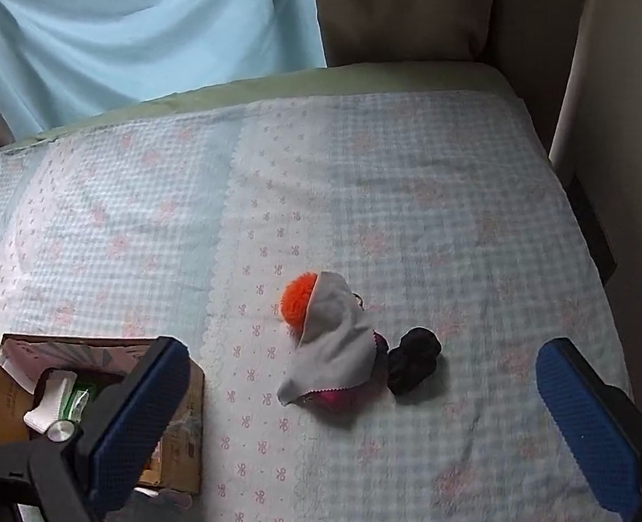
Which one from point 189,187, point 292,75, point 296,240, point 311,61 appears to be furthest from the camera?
point 311,61

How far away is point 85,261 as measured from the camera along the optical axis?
2.165 ft

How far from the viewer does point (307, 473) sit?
0.421 metres

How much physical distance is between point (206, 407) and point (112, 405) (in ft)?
1.446

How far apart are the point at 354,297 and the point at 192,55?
0.938m

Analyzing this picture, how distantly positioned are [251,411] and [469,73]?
755 millimetres

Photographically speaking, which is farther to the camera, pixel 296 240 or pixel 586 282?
pixel 296 240

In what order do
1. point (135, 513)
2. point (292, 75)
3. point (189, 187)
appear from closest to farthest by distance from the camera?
point (135, 513)
point (189, 187)
point (292, 75)

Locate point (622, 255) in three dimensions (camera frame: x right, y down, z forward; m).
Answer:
(0.558, 0.001, 0.617)

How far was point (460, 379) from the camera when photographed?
0.443 meters

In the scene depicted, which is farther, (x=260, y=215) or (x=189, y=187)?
(x=189, y=187)

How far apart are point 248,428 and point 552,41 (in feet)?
2.945

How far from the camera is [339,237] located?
588 mm

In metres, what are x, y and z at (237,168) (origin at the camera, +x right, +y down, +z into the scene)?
(-0.151, -0.162, 0.707)

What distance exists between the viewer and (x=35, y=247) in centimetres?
71.2

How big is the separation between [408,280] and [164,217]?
42.6 cm

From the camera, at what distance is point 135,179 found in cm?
75.0

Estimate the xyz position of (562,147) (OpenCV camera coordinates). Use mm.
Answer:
(577, -265, 836)

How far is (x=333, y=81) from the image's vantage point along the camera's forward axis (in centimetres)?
80.7

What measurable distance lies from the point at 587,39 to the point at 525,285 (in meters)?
0.559

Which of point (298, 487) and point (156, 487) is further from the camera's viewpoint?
point (298, 487)

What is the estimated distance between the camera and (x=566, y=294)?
0.462 meters

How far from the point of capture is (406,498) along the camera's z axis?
0.381 m
